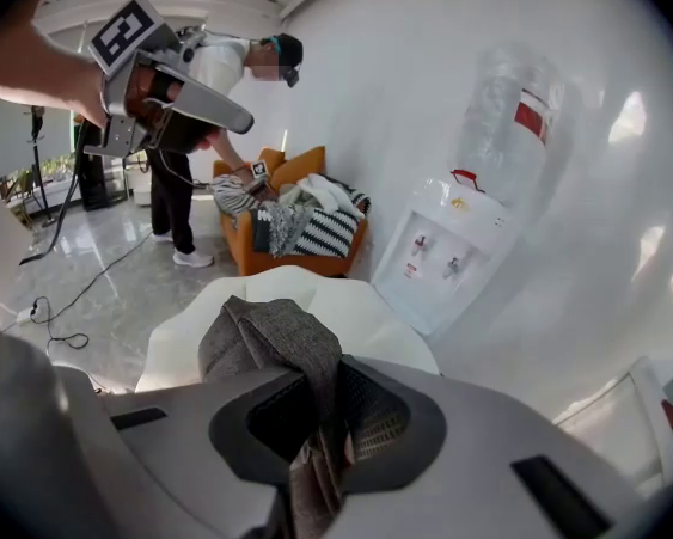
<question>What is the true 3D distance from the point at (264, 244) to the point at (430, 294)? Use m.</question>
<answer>0.569</answer>
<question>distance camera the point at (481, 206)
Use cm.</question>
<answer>31.9</answer>
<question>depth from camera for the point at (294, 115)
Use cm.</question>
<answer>129.5</answer>
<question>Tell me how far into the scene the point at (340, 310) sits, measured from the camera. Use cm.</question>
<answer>48.6</answer>
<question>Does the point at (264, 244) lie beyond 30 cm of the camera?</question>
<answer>Yes.</answer>
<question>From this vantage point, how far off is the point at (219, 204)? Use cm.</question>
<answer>102.5</answer>
